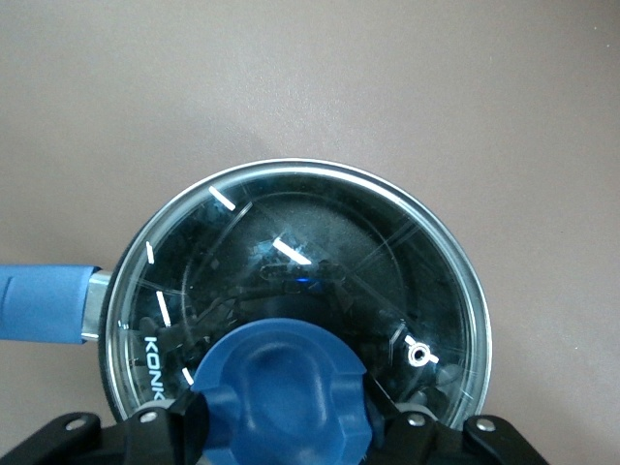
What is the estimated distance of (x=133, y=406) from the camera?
0.17m

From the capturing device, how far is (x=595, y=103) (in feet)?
0.80

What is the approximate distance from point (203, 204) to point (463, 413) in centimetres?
15.1

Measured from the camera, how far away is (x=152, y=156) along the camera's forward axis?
246 millimetres

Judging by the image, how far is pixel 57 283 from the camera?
17.4 cm

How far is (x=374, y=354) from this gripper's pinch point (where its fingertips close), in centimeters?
4.0

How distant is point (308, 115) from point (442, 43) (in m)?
0.10

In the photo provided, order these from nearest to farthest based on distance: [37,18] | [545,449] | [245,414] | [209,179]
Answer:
[245,414] < [209,179] < [37,18] < [545,449]

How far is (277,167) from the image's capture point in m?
0.17

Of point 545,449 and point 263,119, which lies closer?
point 263,119

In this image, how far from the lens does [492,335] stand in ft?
0.85

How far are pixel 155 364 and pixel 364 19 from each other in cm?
23.4

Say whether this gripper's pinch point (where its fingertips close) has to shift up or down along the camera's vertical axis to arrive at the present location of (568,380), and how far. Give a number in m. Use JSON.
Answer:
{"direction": "down", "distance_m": 0.039}

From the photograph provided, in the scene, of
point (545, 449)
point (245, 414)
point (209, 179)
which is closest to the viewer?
point (245, 414)

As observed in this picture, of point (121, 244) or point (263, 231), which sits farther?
point (121, 244)

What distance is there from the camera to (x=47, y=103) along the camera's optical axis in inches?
9.54

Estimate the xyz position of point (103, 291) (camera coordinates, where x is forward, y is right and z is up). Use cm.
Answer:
(17.7, -10.0, -2.6)

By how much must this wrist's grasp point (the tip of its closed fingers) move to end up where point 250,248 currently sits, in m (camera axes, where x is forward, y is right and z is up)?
(0.011, -0.019, 0.057)

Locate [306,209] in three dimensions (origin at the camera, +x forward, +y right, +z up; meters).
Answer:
(0.178, -0.003, 0.013)

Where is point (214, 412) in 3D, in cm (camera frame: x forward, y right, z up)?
(12.6, -3.3, -5.9)

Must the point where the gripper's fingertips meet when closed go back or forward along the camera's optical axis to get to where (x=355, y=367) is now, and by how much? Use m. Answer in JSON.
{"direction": "back", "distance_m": 0.030}

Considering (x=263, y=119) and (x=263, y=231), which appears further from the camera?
(x=263, y=119)

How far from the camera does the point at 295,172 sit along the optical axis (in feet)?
0.55

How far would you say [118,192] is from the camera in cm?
24.8

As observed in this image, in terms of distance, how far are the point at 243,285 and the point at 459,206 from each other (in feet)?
0.52

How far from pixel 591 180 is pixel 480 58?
11.1 cm
